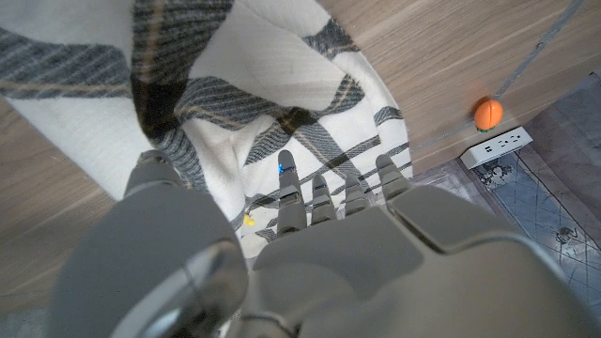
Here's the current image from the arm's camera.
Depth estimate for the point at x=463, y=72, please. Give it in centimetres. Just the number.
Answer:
27.3
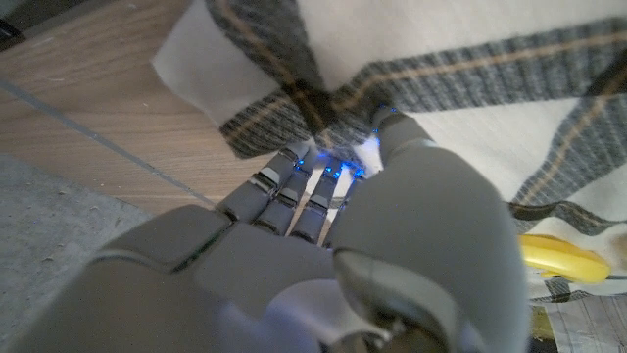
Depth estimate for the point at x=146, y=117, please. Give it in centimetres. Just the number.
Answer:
17.6
